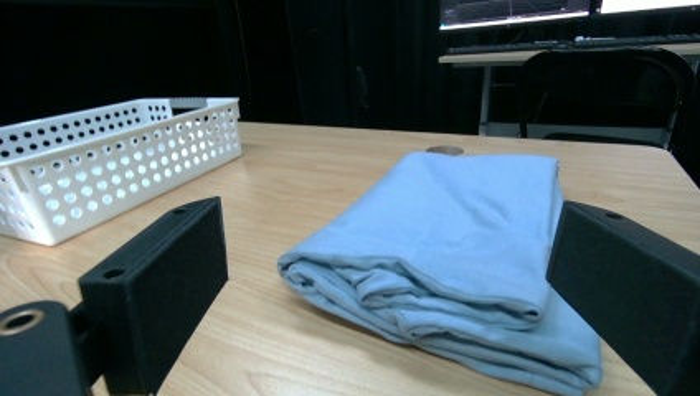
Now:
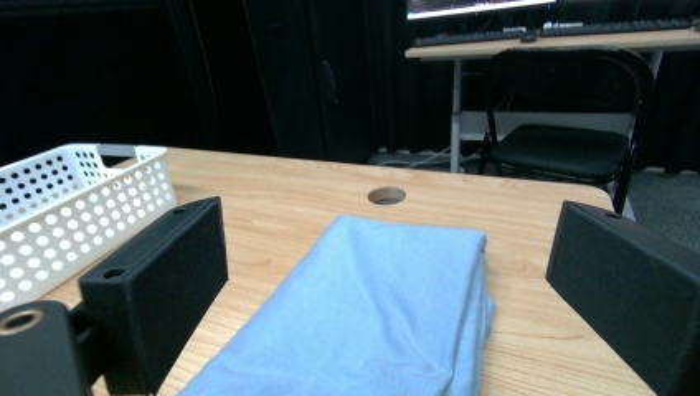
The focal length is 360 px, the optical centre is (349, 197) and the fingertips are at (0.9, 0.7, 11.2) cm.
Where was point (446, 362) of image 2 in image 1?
[543, 236]
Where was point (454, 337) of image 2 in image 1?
[547, 220]
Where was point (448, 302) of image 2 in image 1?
[535, 200]
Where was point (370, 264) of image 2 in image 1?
[450, 179]
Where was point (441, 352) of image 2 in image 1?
[537, 230]
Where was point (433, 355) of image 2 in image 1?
[530, 231]
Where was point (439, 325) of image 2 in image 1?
[532, 213]
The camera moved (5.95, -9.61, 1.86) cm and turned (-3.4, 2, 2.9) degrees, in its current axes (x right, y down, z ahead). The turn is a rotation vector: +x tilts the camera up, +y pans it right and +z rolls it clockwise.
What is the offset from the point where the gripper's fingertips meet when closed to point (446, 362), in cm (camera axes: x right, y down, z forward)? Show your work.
In image 1: (543, 236)
Lens distortion: small
Without the rotation = (543, 236) rotated by (3.4, -2, -2.9) degrees = (528, 205)
Parallax in y = 205 − 362 = -157 px
Pixels from centre = 205 − 197 = 8 px
Depth = (focal length × move down − pixels from centre × move ahead) ÷ parallax = (360 × (-9.61) − 8 × 1.86) ÷ (-157) = (-3459.6 − 14.88) ÷ (-157) = -3474.48 ÷ (-157) = 22.1 cm
Right of the camera = (x − centre x) × depth ÷ focal length = (446 − 349) × 22.1 ÷ 360 = 6.0 cm
Down from the camera = (y − centre y) × depth ÷ focal length = (362 − 197) × 22.1 ÷ 360 = 10.1 cm
Offset = (right, down, depth) − fingertips = (6.0, 10.1, 22.1) − (0.9, 0.7, 11.2) = (5.1, 9.4, 10.9) cm
Would closing now pinch that exact spot? no
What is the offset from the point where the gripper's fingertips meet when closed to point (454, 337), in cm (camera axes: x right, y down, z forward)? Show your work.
In image 1: (547, 220)
Lens distortion: small
Without the rotation = (547, 220) rotated by (3.4, -2, -2.9) degrees = (531, 189)
Parallax in y = 189 − 337 = -148 px
Pixels from centre = 189 − 197 = -8 px
Depth = (focal length × move down − pixels from centre × move ahead) ÷ parallax = (360 × (-9.61) − (-8) × 1.86) ÷ (-148) = (-3459.6 − (-14.88)) ÷ (-148) = -3444.72 ÷ (-148) = 23.3 cm
Right of the camera = (x − centre x) × depth ÷ focal length = (454 − 349) × 23.3 ÷ 360 = 6.8 cm
Down from the camera = (y − centre y) × depth ÷ focal length = (337 − 197) × 23.3 ÷ 360 = 9.1 cm
Offset = (right, down, depth) − fingertips = (6.8, 9.1, 23.3) − (0.9, 0.7, 11.2) = (5.9, 8.4, 12.1) cm
Would closing now pinch that exact spot? no
